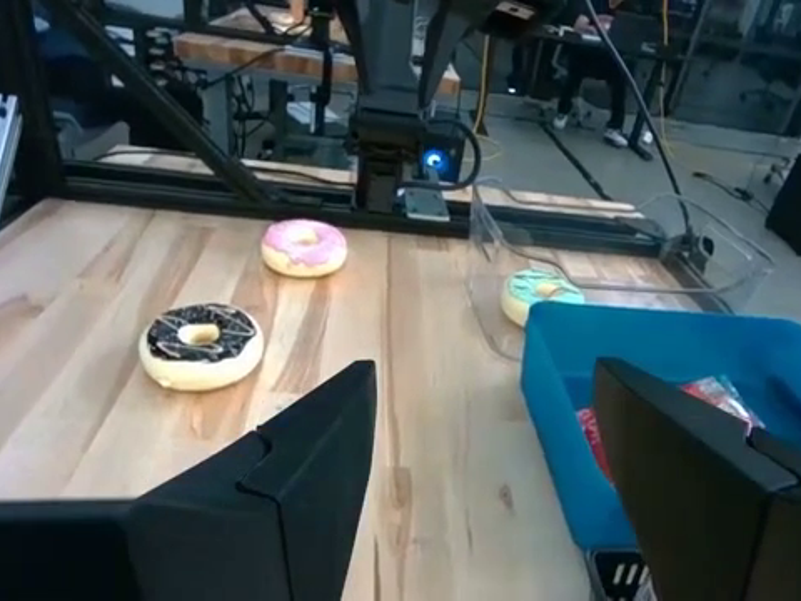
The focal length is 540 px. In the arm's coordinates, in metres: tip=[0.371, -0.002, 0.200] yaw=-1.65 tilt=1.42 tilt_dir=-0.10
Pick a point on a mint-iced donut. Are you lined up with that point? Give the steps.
Mint-iced donut: pixel (533, 286)
Spot straight below the gripper: below the image
Offset right in the image ~ 0.085 m
Offset up in the image ~ 0.353 m
Image right, in the arm's axes = (cos(yaw), sin(yaw)) = (cos(-1.65), sin(-1.65)) = (-0.079, -0.997)
Image up, in the arm's axes = (-sin(yaw), cos(yaw)) = (0.997, -0.079)
Move = offset right * image right + offset up * image up = 0.085 * (-0.079, -0.997) + 0.353 * (0.997, -0.079) = (0.345, -0.113) m
Goal = tip + move = (0.371, -0.002) + (0.345, -0.113) = (0.716, -0.115) m
Distance to move = sqrt(0.345**2 + (-0.113)**2) = 0.363 m
Lined up (within 0.02 m)? 0.363 >= 0.02, so no
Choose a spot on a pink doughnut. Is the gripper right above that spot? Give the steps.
Pink doughnut: pixel (306, 249)
Spot straight below the gripper: below the image
Offset right in the image ~ -0.131 m
Offset up in the image ~ 0.394 m
Image right, in the arm's axes = (cos(yaw), sin(yaw)) = (cos(-1.65), sin(-1.65)) = (-0.079, -0.997)
Image up, in the arm's axes = (-sin(yaw), cos(yaw)) = (0.997, -0.079)
Move = offset right * image right + offset up * image up = -0.131 * (-0.079, -0.997) + 0.394 * (0.997, -0.079) = (0.403, 0.099) m
Goal = tip + move = (0.371, -0.002) + (0.403, 0.099) = (0.774, 0.097) m
Distance to move = sqrt(0.403**2 + 0.099**2) = 0.415 m
Lined up (within 0.02 m)? 0.415 >= 0.02, so no
